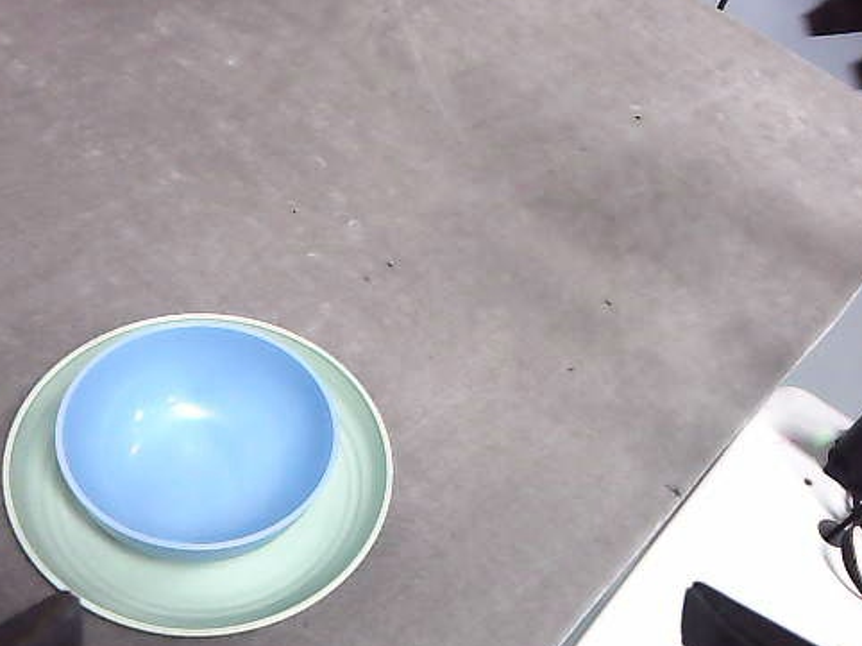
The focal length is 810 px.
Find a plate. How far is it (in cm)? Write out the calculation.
Pixel: (354, 503)
Edge pixels: (2, 476), (392, 476)
Size in pixels = 392 − 2 = 390 px
True size ≈ 20.1 cm
Distance = focal length × true size ÷ size in pixels = 810 × 20.1 ÷ 390 = 41.7 cm
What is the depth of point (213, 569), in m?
0.415
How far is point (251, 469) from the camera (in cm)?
45.9
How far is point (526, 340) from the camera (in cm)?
56.1
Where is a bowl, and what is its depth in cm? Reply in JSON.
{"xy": [195, 435], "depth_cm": 46.7}
